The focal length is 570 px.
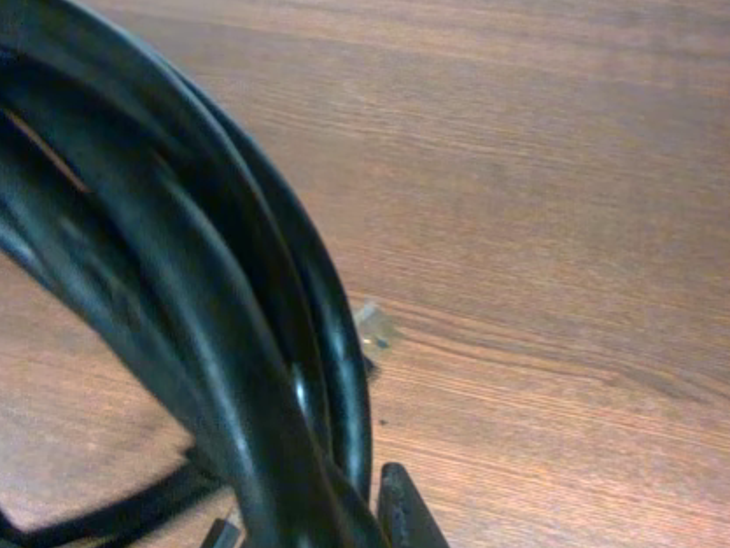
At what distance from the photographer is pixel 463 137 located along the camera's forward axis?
481mm

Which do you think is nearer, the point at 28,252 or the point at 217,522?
the point at 28,252

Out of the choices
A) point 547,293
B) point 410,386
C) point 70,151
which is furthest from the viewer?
point 547,293

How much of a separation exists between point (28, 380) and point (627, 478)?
0.417 m

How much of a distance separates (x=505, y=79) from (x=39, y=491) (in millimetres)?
484

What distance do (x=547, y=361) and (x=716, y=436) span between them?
0.396 ft

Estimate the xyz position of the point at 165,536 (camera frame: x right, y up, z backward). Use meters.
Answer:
(-0.128, -0.168, -0.358)

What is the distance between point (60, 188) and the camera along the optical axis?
0.063 m

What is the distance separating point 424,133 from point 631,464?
29.6 cm

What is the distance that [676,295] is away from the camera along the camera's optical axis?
423 mm

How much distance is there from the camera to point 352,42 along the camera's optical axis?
1.720 feet

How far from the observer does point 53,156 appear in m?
0.064

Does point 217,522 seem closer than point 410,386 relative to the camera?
Yes

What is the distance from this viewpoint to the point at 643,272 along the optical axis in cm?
43.1

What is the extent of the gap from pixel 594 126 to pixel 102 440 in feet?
1.494

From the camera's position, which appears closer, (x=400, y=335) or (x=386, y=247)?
(x=400, y=335)

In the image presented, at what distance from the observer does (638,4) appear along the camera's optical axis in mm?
543

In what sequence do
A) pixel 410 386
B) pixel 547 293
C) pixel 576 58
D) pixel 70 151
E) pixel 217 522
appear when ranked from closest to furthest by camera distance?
pixel 70 151 → pixel 217 522 → pixel 410 386 → pixel 547 293 → pixel 576 58

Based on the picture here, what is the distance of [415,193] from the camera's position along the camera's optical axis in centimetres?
45.9

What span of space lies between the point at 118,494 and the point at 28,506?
0.193ft

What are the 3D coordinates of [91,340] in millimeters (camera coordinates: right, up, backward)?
(-199, -49, -409)

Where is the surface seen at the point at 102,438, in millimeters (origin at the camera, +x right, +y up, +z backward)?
(-179, -113, -383)

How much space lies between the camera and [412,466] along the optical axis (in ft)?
1.230
